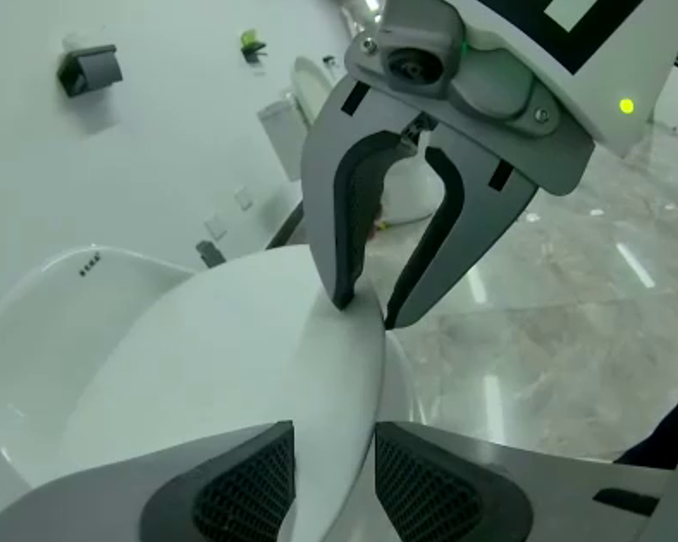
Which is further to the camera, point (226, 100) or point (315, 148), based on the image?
point (226, 100)

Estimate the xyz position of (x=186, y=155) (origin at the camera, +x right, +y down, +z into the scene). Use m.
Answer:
(-0.595, -0.467, 0.910)

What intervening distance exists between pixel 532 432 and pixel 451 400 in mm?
190

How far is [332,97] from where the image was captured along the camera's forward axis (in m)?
0.111

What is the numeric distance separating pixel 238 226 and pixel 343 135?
44.91 inches

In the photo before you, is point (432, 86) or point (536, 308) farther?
point (536, 308)

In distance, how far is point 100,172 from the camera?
0.596 m

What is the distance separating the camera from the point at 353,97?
0.357 feet

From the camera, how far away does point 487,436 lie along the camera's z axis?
1.441 feet

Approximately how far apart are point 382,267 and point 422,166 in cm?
53.4

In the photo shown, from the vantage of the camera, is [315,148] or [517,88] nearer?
[517,88]

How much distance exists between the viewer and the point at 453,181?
106mm

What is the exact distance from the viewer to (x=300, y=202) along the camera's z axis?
5.602 feet

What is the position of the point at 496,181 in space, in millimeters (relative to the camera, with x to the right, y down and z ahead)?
(64, -38, 97)

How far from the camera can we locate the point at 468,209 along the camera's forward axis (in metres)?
0.104

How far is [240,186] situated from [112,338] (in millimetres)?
1006

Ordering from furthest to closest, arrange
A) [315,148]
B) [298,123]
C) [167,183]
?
[298,123] > [167,183] > [315,148]

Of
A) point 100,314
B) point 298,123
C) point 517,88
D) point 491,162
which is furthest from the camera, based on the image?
point 298,123

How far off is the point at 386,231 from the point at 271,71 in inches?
56.46

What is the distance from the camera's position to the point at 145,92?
0.731 meters

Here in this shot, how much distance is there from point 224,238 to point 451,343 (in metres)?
0.950

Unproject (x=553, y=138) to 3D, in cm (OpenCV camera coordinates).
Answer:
(8.3, -5.3, 8.1)

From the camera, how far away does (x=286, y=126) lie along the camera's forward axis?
1.004 m
